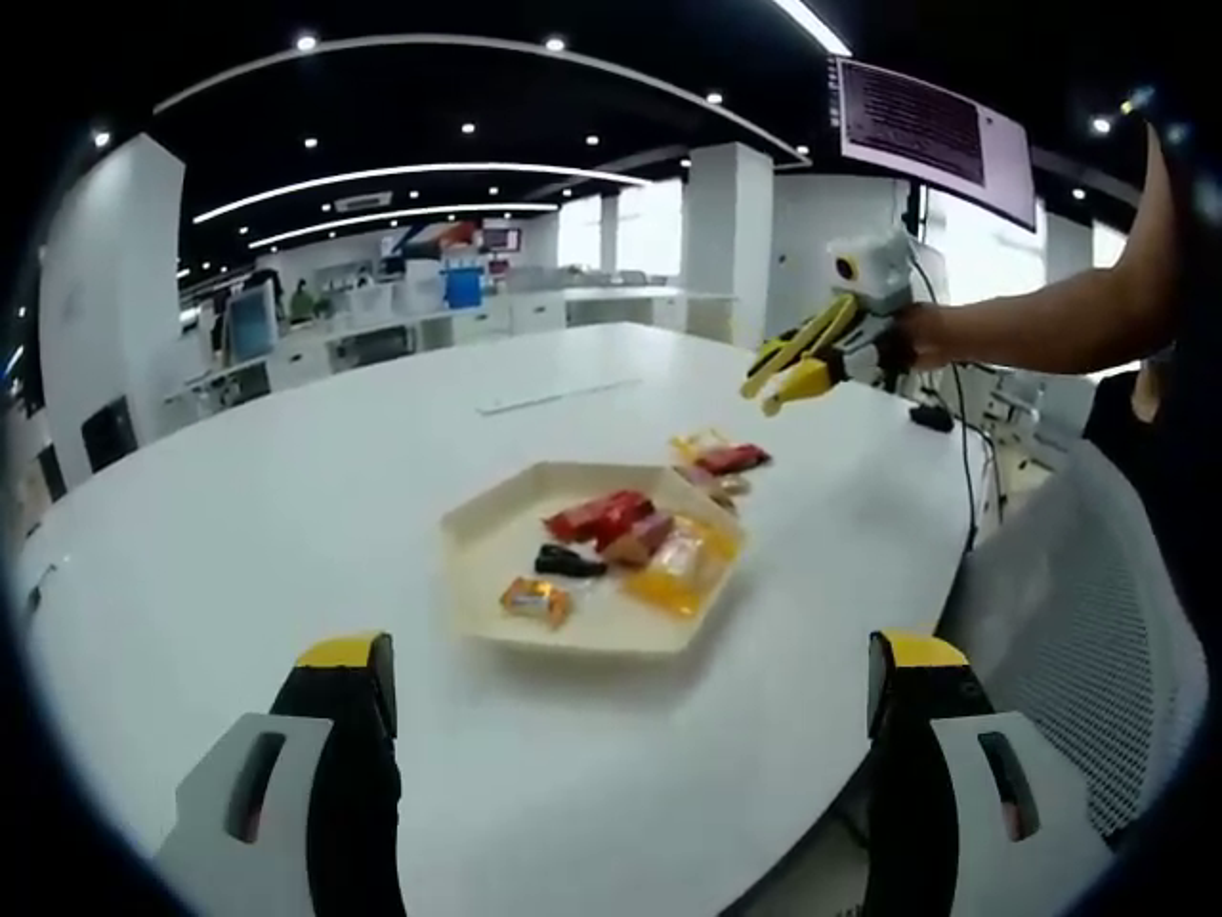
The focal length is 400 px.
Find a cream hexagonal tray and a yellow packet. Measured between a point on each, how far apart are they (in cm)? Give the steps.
Cream hexagonal tray: pixel (493, 533), depth ~ 30.4 cm
Yellow packet: pixel (684, 572), depth ~ 24.6 cm
Offset across the image ~ 14.2 cm
Depth offset = 30.4 - 24.6 = 5.8 cm
Distance = sqrt(offset across the image**2 + depth offset**2) = sqrt(14.2**2 + 5.8**2) = 15.3 cm
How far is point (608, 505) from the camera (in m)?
0.32
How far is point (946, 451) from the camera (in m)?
0.48
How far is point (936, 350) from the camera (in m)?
0.28
